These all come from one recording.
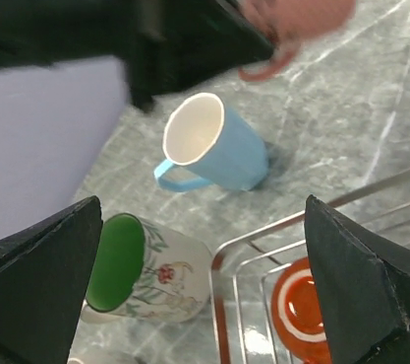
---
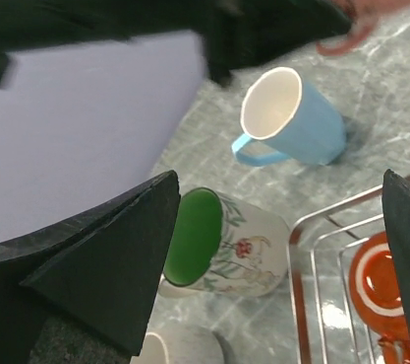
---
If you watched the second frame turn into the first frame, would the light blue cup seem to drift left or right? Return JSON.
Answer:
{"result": "left"}
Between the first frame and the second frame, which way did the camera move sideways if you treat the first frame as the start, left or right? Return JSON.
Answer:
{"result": "left"}
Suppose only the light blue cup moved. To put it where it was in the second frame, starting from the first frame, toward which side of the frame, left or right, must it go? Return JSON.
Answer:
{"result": "right"}
